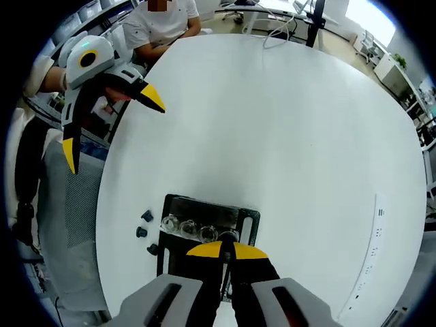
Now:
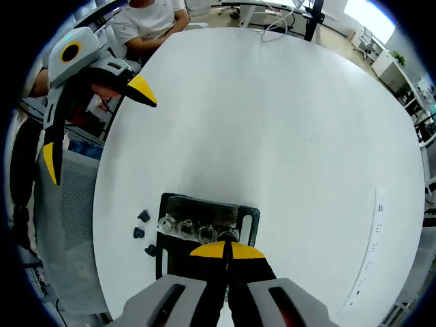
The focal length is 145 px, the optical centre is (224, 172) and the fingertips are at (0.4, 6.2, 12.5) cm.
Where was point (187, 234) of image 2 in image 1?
[188, 233]
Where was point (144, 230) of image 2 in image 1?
[147, 229]
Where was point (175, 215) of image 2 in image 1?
[178, 215]
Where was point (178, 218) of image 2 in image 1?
[181, 218]
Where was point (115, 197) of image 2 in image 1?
[119, 197]
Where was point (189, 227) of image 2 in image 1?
[190, 227]
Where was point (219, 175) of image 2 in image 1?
[221, 178]
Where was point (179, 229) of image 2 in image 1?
[181, 228]
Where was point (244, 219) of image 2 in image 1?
[244, 221]
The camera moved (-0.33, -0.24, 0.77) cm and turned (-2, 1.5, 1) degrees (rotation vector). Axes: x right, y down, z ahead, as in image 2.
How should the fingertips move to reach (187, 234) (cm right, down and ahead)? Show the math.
Match in image 1: (188, 233)
Lens distortion: small
Without the rotation = (188, 233) rotated by (2, -1.5, -1) degrees = (186, 228)
Parallax in y = 228 - 234 = -6 px, too small to triangulate
Estimated depth: about 13.5 cm
Right of the camera: about -3.9 cm
Down from the camera: about 6.2 cm
From the fingertips = (right, down, depth) - fingertips = (-3.9, 6.2, 13.5) - (0.4, 6.2, 12.5) = (-4.3, 0.0, 1.0) cm
Is that point where the fingertips would close? maybe
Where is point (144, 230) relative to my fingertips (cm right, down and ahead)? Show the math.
Match in image 1: (147, 229)
Lens distortion: too large to triangulate
Estimated depth: about 18.8 cm
Right of the camera: about -12.6 cm
Down from the camera: about 9.0 cm
From the fingertips = (right, down, depth) - fingertips = (-12.6, 9.0, 18.8) - (0.4, 6.2, 12.5) = (-13.0, 2.8, 6.3) cm
Is that point where the fingertips would close? no
